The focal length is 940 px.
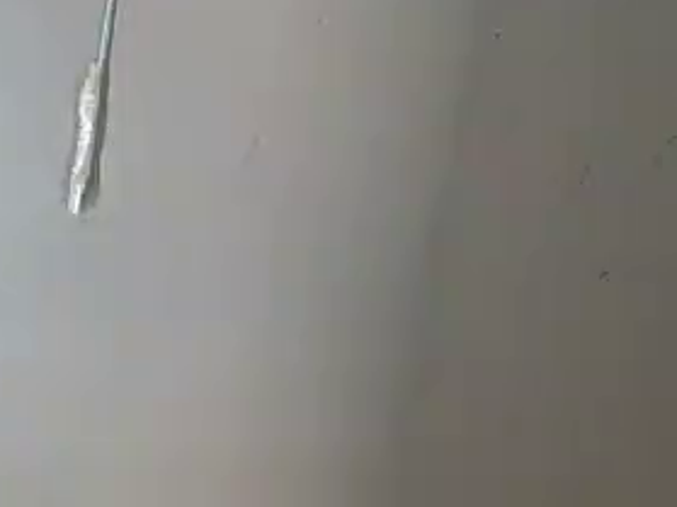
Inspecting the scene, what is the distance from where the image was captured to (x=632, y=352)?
0.58m

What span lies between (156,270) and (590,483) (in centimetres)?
30.7

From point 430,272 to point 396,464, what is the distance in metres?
0.13

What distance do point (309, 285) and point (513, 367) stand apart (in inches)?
5.40

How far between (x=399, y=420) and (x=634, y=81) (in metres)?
0.25

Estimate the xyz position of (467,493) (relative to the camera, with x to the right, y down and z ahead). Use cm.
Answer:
(8.3, 15.5, 60.1)

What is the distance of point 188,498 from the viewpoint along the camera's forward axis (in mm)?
615

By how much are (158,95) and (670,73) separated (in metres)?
0.30

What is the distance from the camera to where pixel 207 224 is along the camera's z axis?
58.2cm

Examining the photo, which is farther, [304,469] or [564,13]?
[304,469]

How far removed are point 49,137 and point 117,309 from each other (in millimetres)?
114

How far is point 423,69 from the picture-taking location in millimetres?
557

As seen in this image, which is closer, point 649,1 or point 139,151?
point 649,1

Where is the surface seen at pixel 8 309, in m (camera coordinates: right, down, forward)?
(-0.210, 0.036, 0.601)

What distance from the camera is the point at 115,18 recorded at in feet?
1.85

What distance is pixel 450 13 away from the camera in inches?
21.67

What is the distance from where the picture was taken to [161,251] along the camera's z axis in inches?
23.12

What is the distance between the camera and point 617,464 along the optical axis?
591 millimetres

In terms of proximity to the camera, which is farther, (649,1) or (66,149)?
(66,149)

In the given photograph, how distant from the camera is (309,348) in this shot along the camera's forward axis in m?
0.59

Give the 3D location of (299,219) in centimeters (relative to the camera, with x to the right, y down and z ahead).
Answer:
(-2.3, -2.0, 57.8)
